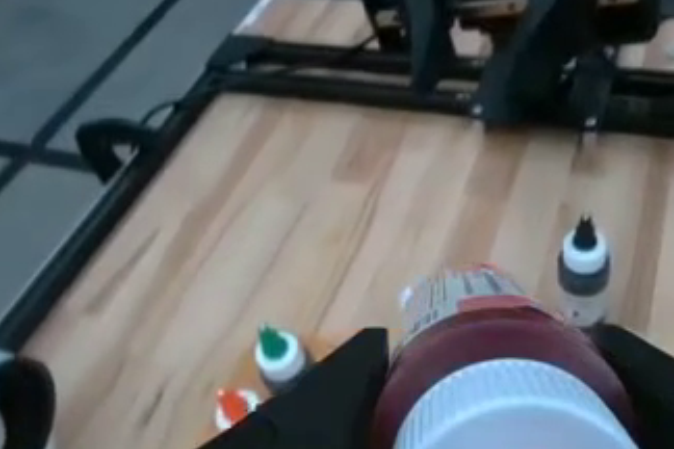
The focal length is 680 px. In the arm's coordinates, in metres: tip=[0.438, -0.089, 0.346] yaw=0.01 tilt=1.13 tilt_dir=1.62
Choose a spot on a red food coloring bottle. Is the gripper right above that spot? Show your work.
Red food coloring bottle: at (498, 408)
Where the gripper would land: (497, 360)
Gap right in the picture ≈ 0.000 m
Gap up in the picture ≈ -0.028 m
Picture right, in the arm's axes = (cos(yaw), sin(yaw)) = (cos(0.01), sin(0.01)) = (1.000, 0.010)
Picture up, in the arm's axes = (-sin(yaw), cos(yaw)) = (-0.010, 1.000)
Move = gap right × picture right + gap up × picture up = 0.000 × (1.000, 0.010) + (-0.028) × (-0.010, 1.000) = (0.000, -0.028) m
New position = tip + move = (0.438, -0.089) + (0.000, -0.028) = (0.438, -0.117) m
Distance to move = √(0.000² + (-0.028)²) = 0.028 m
Lined up (within 0.02 m)? 0.028 ≥ 0.02, so no
